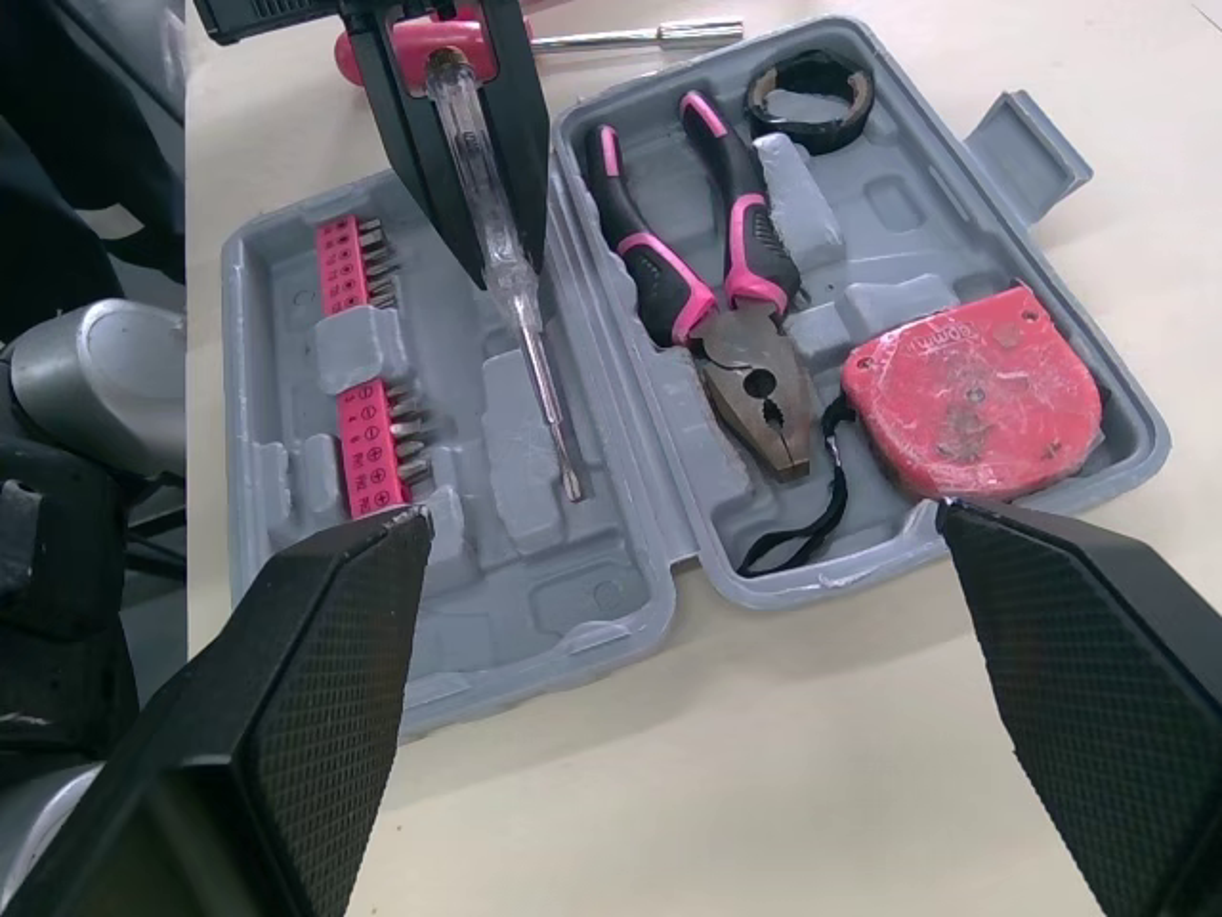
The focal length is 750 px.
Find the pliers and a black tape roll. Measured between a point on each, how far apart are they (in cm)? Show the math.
Pliers: at (757, 383), depth ≈ 21.3 cm
Black tape roll: at (816, 71), depth ≈ 26.7 cm
Difference across the image ≈ 12.2 cm
Depth difference = 26.7 - 21.3 = 5.4 cm
Straight-line distance = sqrt(difference across the image^2 + depth difference^2) = sqrt(12.2^2 + 5.4^2) = 13.3 cm
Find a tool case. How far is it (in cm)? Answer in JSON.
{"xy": [548, 591], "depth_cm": 21.0}
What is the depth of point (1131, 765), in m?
0.064
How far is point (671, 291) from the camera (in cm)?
22.5
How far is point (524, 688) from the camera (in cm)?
18.5
